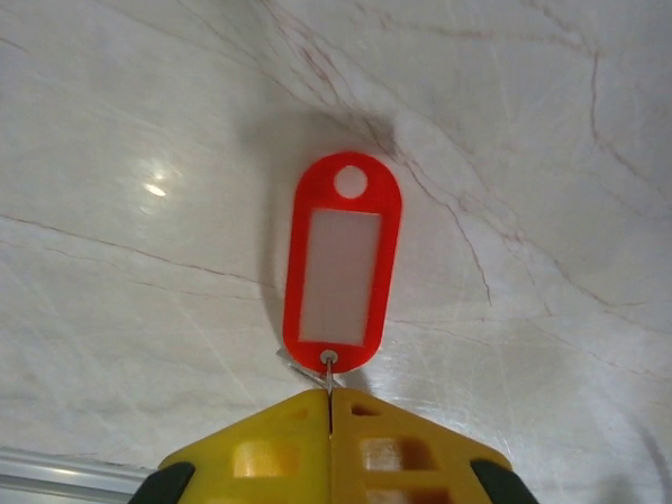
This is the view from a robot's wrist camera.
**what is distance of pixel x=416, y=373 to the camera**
Roughly 12.4 cm.

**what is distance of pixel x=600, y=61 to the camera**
Roughly 7.8 cm.

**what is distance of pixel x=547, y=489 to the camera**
Roughly 16.1 cm.

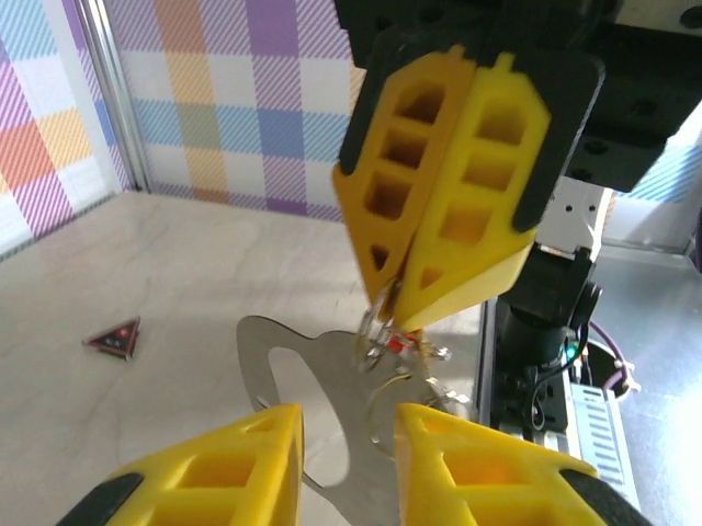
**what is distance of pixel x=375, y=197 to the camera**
Roughly 10.8 cm.

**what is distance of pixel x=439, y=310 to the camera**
Roughly 10.3 cm.

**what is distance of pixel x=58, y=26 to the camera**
Roughly 71.9 cm.

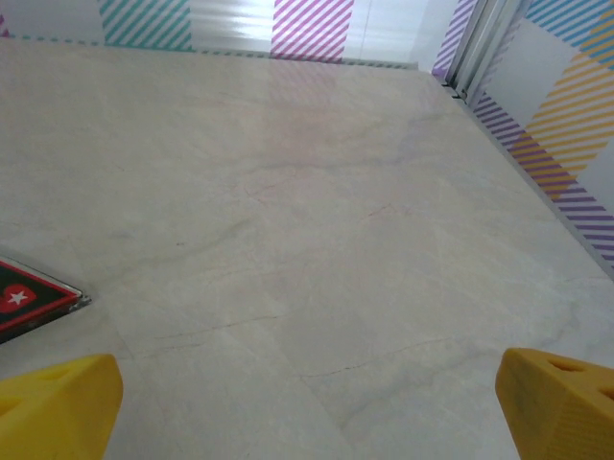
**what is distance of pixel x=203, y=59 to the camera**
Roughly 38.4 cm.

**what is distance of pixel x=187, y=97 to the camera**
Roughly 32.9 cm.

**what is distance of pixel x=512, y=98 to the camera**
Roughly 43.9 cm.

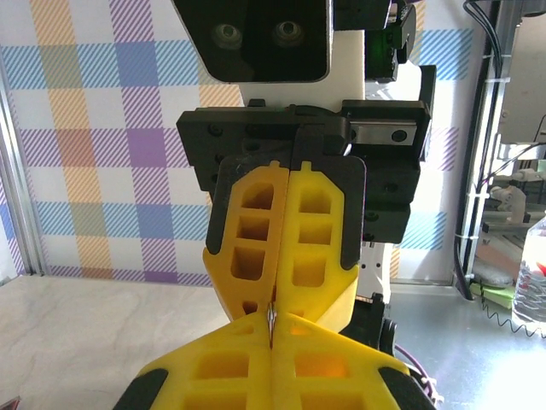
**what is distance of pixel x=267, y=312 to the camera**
Roughly 9.2 cm.

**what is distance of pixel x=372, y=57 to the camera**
Roughly 21.8 cm.

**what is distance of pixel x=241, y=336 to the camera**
Roughly 7.8 cm.

